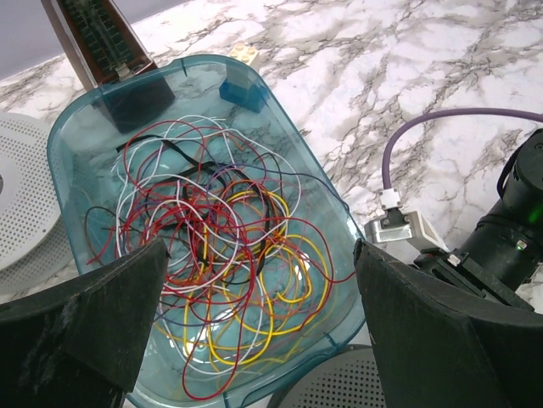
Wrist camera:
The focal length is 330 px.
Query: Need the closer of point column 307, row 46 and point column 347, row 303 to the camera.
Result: point column 347, row 303
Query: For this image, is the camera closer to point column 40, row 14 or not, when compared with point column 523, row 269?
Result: no
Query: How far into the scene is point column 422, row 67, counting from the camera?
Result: That's 20.4 inches.
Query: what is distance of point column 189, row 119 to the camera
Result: About 18.2 inches from the camera.
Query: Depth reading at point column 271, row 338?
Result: Depth: 13.9 inches.
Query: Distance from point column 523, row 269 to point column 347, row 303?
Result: They're about 6.7 inches apart.
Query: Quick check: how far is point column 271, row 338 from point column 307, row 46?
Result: Approximately 17.3 inches.
